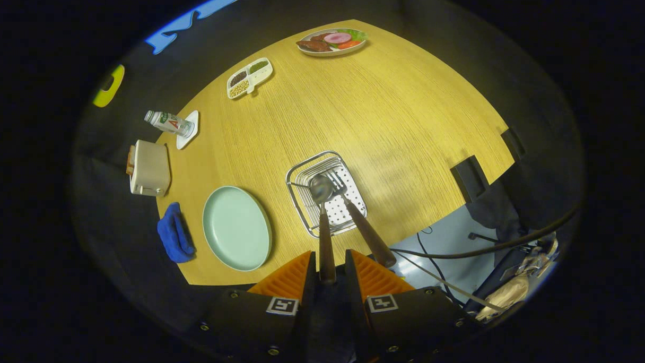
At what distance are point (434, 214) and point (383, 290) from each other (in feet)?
0.72

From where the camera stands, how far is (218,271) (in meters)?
0.33

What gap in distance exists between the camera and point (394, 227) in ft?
0.82

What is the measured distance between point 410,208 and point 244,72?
0.62 meters

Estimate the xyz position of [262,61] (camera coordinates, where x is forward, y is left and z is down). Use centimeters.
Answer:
(38.2, 19.6, -43.2)

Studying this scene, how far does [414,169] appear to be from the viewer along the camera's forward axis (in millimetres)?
257

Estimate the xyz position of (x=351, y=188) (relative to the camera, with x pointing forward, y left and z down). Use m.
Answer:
(0.279, -0.047, 0.013)

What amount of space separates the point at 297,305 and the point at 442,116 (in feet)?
1.24

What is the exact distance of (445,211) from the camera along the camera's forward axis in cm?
23.0

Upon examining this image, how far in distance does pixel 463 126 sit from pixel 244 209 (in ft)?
1.60

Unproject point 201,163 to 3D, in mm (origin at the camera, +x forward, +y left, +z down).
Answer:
(385, 339, -57)

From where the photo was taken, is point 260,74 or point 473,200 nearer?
point 473,200

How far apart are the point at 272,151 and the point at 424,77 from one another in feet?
1.29

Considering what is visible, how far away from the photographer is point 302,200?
0.30m

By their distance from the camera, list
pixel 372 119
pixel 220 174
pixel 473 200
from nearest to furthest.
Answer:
1. pixel 473 200
2. pixel 372 119
3. pixel 220 174

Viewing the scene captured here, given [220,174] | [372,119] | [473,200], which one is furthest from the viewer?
[220,174]

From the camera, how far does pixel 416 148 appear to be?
0.26 meters

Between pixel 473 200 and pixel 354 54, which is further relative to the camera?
pixel 354 54

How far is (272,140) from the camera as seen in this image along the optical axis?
1.095 ft

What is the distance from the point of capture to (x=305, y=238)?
28.8 cm

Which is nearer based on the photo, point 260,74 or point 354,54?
point 354,54

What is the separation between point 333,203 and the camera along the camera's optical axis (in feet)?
0.93

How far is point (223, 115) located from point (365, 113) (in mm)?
384
